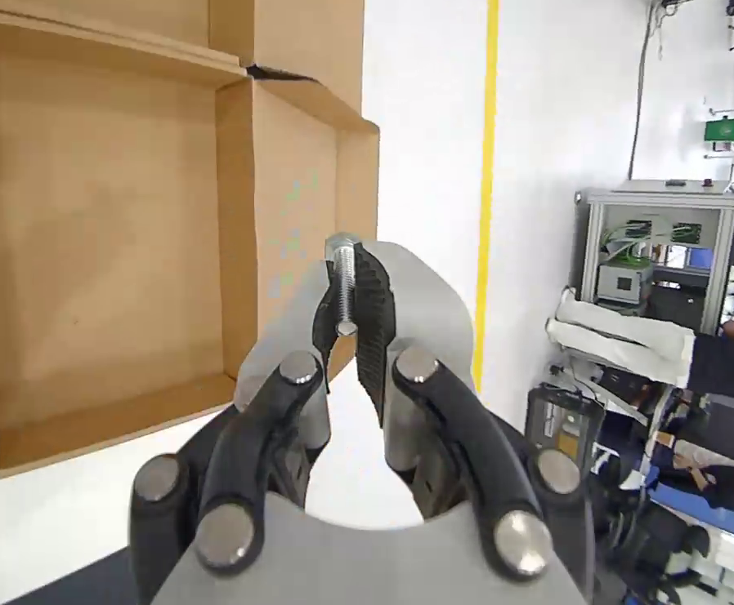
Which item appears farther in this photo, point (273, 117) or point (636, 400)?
point (636, 400)

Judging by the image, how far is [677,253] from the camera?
2.697m

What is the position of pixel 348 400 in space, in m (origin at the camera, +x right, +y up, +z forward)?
(-0.079, -0.351, 1.452)

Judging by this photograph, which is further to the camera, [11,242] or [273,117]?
[273,117]

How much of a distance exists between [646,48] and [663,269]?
6.626ft

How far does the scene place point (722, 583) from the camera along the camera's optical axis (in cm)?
299.3

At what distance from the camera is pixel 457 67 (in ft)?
5.351

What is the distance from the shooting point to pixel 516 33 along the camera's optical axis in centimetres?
185.5

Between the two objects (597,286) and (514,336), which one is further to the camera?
(597,286)

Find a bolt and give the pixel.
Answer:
(343, 291)

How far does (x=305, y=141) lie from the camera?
0.454 m

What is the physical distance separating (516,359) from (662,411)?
37.06 inches

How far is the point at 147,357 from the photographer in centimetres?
40.4

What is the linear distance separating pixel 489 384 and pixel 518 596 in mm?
2440

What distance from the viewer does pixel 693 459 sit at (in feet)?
7.705

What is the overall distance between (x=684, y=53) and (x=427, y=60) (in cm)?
404.7

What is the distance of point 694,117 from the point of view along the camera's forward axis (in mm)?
4193

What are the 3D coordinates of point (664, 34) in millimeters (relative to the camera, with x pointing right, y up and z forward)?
(2758, 2483, 3225)
